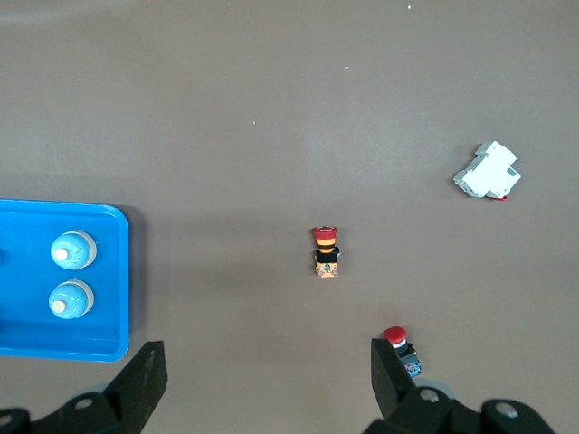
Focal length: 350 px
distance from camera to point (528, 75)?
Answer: 53.2 cm
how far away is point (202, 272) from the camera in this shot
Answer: 58.6 cm
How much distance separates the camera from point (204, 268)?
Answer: 58.5 cm
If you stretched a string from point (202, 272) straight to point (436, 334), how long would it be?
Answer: 40.6 cm
